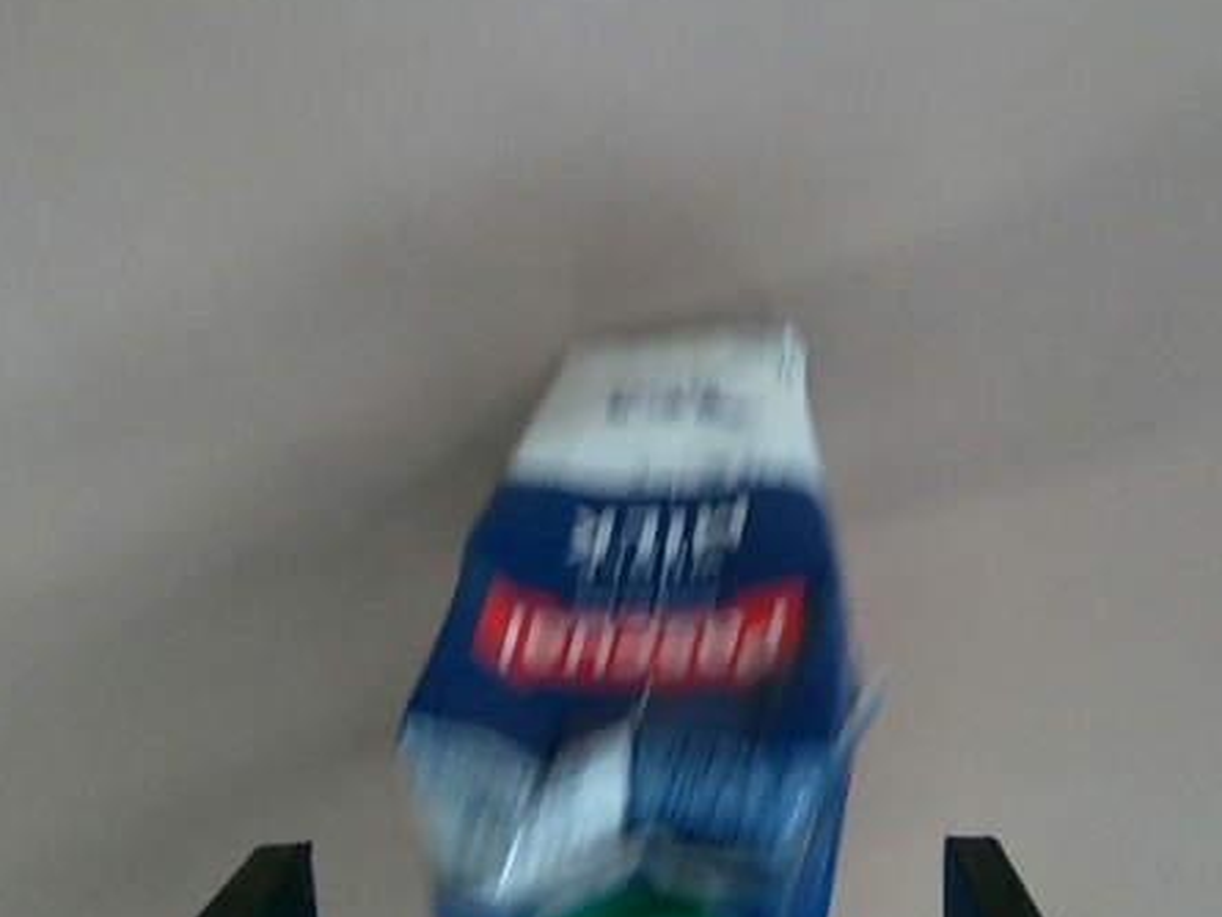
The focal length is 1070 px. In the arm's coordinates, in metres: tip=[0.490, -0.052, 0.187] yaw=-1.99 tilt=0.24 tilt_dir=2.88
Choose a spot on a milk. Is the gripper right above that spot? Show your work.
Milk: pixel (637, 744)
Spot straight below the gripper: (629, 857)
Offset right in the image ≈ 0.002 m
Offset up in the image ≈ 0.025 m
Image right, in the arm's axes = (cos(yaw), sin(yaw)) = (cos(-1.99), sin(-1.99)) = (-0.407, -0.913)
Image up, in the arm's axes = (-sin(yaw), cos(yaw)) = (0.913, -0.407)
Move = offset right × image right + offset up × image up = 0.002 × (-0.407, -0.913) + 0.025 × (0.913, -0.407) = (0.022, -0.012) m
Target = tip + move = (0.490, -0.052) + (0.022, -0.012) = (0.512, -0.064) m
Length of the move = √(0.022² + (-0.012)²) = 0.025 m
Lined up (within 0.02 m)? 0.025 ≥ 0.02, so no
